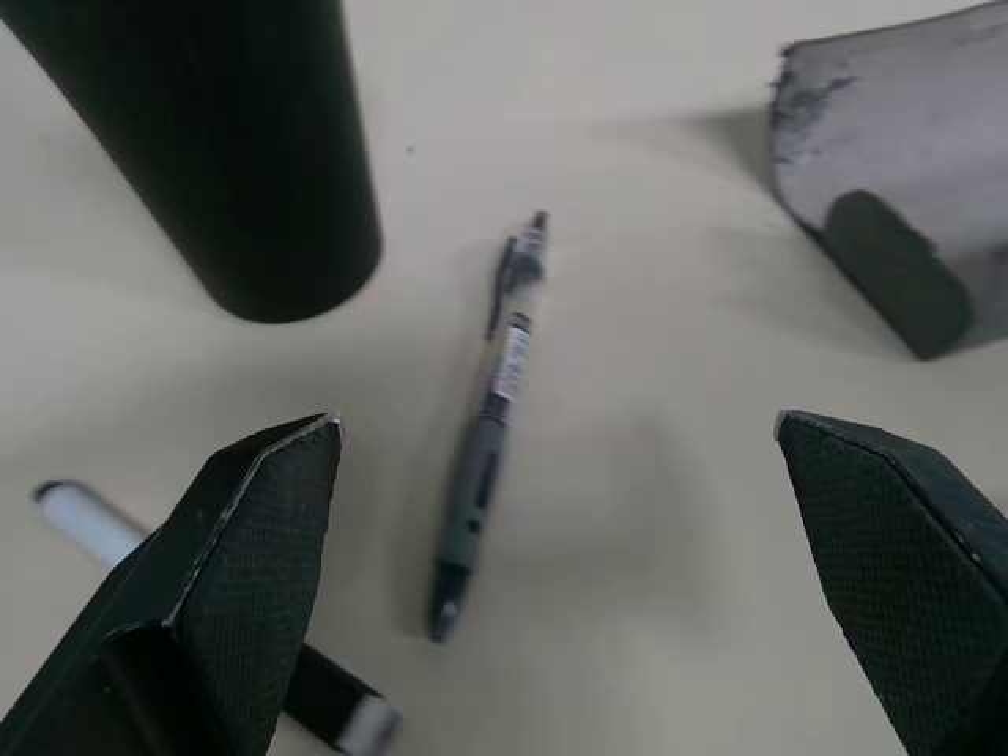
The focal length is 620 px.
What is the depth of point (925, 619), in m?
0.065
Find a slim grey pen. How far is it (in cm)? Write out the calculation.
Pixel: (489, 435)
Opposite edges: (468, 421), (508, 430)
Size in pixels = sqrt((508 - 468)^2 + (430 - 421)^2) = 41 px
True size ≈ 1.0 cm
Depth = focal length * true size / size in pixels = 620 * 1.0 / 41 = 15.1 cm
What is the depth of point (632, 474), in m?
0.151
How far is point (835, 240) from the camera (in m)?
0.191
